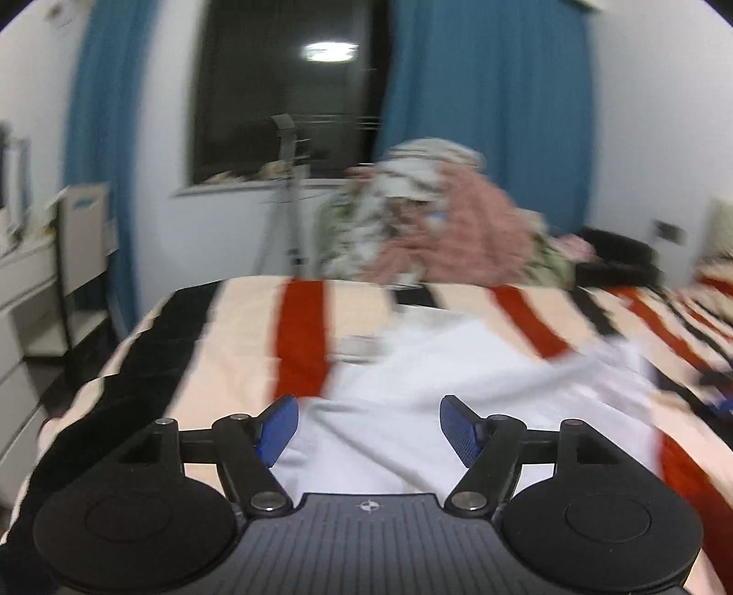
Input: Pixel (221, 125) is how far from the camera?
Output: 1.5 m
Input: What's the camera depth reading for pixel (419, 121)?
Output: 1.5 m
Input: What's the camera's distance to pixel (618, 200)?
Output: 1.6 m
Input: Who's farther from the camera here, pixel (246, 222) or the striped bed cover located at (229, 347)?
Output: Pixel (246, 222)
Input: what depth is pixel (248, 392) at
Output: 0.3 m
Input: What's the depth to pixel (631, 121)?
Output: 1.4 m
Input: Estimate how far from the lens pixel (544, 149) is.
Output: 1.7 m
